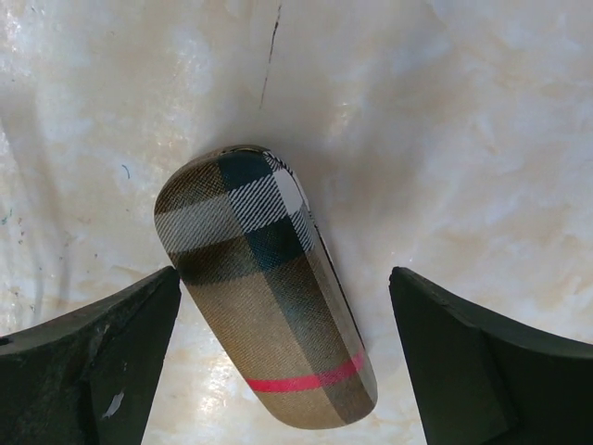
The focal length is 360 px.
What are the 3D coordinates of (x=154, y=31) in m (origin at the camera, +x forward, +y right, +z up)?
(0.137, -0.054, 0.074)

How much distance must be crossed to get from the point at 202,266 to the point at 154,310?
0.03 metres

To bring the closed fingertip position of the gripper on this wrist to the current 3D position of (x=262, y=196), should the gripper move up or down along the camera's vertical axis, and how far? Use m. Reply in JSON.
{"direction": "up", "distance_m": 0.031}

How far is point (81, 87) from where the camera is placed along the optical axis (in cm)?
14.6

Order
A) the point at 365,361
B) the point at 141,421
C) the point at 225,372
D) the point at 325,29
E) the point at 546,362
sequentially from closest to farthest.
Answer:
the point at 546,362 < the point at 141,421 < the point at 325,29 < the point at 365,361 < the point at 225,372

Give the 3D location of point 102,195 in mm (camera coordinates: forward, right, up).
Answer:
(167, -90, 14)

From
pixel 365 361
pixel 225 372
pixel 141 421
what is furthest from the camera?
pixel 225 372

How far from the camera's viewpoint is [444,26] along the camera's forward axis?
139 millimetres

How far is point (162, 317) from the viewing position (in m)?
0.13

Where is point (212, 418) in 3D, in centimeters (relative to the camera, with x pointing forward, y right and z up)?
(23.7, -5.5, -12.7)

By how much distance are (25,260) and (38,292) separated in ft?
0.06

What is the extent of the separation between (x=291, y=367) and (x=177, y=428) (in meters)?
0.13

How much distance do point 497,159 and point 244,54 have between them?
0.391 feet

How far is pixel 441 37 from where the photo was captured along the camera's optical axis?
0.14m

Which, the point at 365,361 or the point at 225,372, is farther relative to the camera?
the point at 225,372

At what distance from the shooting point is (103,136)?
0.15 meters

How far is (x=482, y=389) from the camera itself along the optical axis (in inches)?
3.15

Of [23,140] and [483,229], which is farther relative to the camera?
[483,229]

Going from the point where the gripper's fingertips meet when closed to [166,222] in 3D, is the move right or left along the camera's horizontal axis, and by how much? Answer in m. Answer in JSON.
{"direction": "left", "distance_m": 0.047}

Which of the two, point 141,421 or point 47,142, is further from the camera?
point 47,142

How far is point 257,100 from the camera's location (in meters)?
0.15

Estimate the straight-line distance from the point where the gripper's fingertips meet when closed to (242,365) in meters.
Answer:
0.06

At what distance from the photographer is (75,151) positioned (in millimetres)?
157

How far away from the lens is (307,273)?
0.14 meters

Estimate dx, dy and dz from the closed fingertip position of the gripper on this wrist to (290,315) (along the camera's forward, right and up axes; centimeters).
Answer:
(0.1, 0.1, -1.7)

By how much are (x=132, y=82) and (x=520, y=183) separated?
0.18 metres

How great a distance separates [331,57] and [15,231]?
6.61 inches
